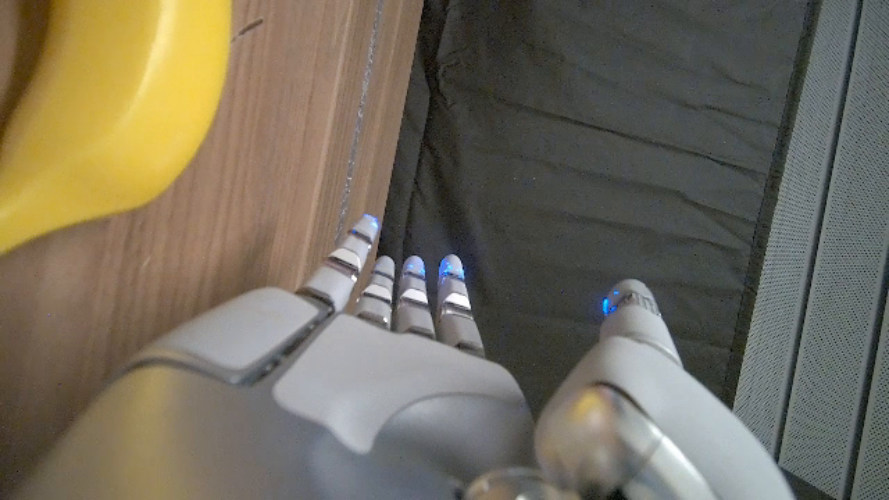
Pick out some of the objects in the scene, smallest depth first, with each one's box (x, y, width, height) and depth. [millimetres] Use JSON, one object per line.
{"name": "black fabric sheet", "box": [381, 0, 426, 411], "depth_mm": 633}
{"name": "gray perforated metal panel", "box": [733, 0, 123, 453], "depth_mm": 1129}

